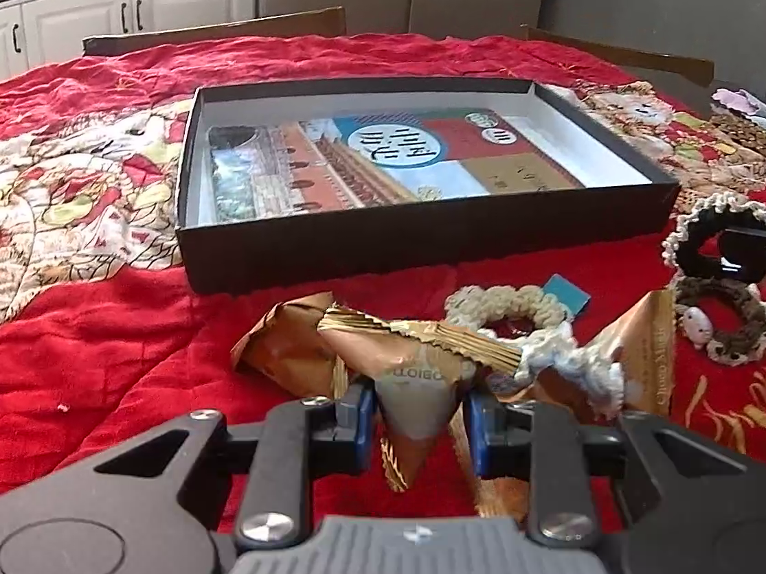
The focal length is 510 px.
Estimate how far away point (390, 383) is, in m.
0.133
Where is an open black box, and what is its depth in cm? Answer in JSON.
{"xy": [426, 231], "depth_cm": 27.2}
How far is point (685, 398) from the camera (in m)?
0.220
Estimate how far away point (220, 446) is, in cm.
8.8
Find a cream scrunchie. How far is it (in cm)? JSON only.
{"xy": [505, 301], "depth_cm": 25.2}
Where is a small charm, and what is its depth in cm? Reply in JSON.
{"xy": [725, 317], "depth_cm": 27.1}
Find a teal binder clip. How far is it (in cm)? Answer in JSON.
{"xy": [565, 293], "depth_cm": 27.1}
